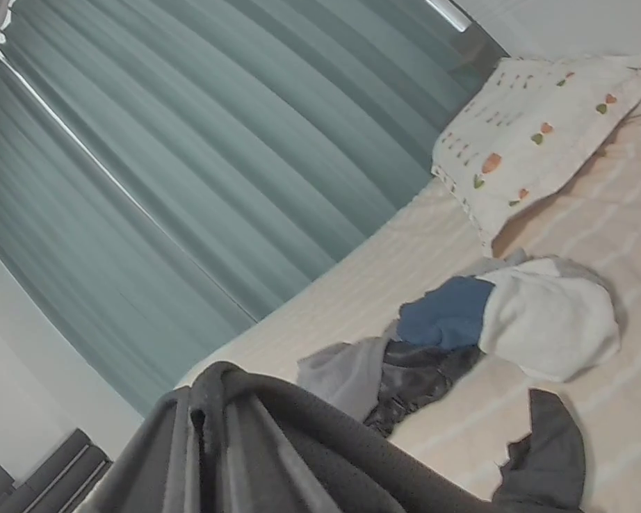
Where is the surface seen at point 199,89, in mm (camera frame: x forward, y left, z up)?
(1531, 543, 798)

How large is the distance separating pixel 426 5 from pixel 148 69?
4.377 ft

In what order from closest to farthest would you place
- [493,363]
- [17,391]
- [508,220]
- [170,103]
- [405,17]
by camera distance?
[493,363]
[508,220]
[405,17]
[170,103]
[17,391]

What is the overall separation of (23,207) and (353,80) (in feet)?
7.990

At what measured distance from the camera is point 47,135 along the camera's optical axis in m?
1.738

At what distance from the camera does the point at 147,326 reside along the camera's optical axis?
2252mm

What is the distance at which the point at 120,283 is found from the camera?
7.002ft

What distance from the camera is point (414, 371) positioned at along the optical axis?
0.510 m

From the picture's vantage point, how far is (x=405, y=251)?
1017 mm

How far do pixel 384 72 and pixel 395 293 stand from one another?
3.301ft

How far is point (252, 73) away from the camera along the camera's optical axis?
147.9 centimetres

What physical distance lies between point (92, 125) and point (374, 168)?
1.560 m

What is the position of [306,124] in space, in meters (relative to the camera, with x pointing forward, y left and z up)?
(1.557, 0.044, 0.579)

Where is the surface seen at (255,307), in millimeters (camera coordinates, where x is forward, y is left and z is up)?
(2024, 355, -291)

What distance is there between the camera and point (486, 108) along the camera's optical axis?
0.965m

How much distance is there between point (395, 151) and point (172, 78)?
1114 millimetres

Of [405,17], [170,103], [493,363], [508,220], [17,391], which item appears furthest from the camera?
[17,391]

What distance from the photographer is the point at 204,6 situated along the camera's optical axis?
4.435 ft

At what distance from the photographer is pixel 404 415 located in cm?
53.7

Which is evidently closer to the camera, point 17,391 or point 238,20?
point 238,20

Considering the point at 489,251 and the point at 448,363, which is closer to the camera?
the point at 448,363

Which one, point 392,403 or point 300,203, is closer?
point 392,403

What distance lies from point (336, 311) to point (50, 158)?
2.051 meters
